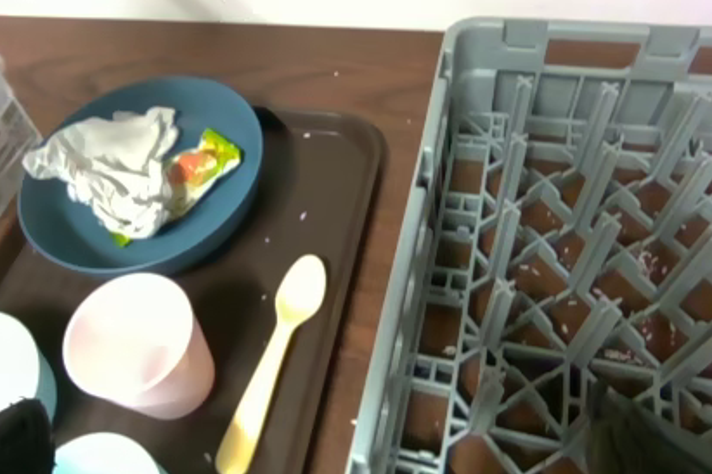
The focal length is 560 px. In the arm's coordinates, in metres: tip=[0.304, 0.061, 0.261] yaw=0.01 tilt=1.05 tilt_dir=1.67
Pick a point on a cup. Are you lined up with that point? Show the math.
Cup: at (137, 360)
Where the gripper would land, going straight down: below the image
Error right in the image ≈ -0.151 m
Error up in the image ≈ 0.122 m
Image right, in the arm's axes = (cos(yaw), sin(yaw)) = (cos(0.01), sin(0.01)) = (1.000, 0.010)
Image up, in the arm's axes = (-sin(yaw), cos(yaw)) = (-0.010, 1.000)
Move = error right * image right + error up * image up = -0.151 * (1.000, 0.010) + 0.122 * (-0.010, 1.000) = (-0.152, 0.120) m
New position = tip + move = (0.304, 0.061) + (-0.152, 0.120) = (0.152, 0.181) m
Length of the move = sqrt((-0.152)^2 + 0.120^2) = 0.194 m
Lined up (within 0.02 m)? 0.194 >= 0.02, so no
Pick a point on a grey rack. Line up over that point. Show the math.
Grey rack: at (631, 253)
Where the gripper would land, going straight down: below the image
Error right in the image ≈ 0.181 m
Error up in the image ≈ 0.186 m
Image right, in the arm's axes = (cos(yaw), sin(yaw)) = (cos(0.01), sin(0.01)) = (1.000, 0.010)
Image up, in the arm's axes = (-sin(yaw), cos(yaw)) = (-0.010, 1.000)
Move = error right * image right + error up * image up = 0.181 * (1.000, 0.010) + 0.186 * (-0.010, 1.000) = (0.179, 0.188) m
New position = tip + move = (0.304, 0.061) + (0.179, 0.188) = (0.483, 0.249) m
Length of the move = sqrt(0.179^2 + 0.188^2) = 0.260 m
Lined up before the move (within 0.02 m)? 0.260 >= 0.02, so no
